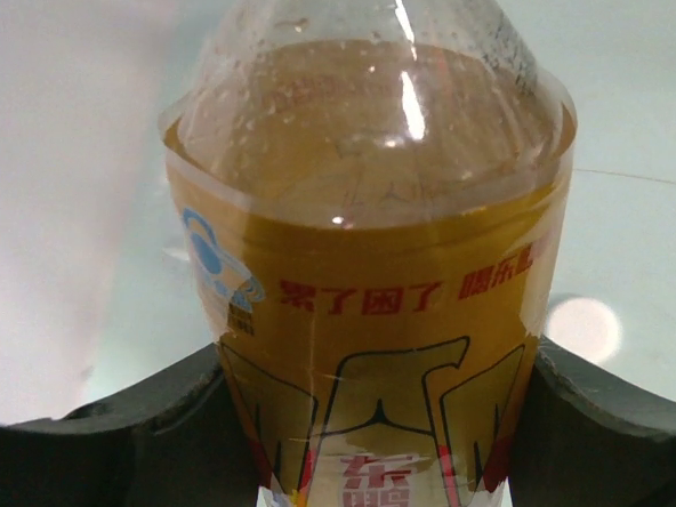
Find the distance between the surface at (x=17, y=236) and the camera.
about 59.2 cm
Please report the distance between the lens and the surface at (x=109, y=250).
about 66.2 cm
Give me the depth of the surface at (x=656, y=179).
about 25.7 cm
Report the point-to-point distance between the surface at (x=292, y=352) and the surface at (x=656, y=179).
about 26.7 cm
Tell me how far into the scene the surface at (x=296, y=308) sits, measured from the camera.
about 6.8 cm
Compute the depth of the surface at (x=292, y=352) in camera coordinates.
about 7.4 cm
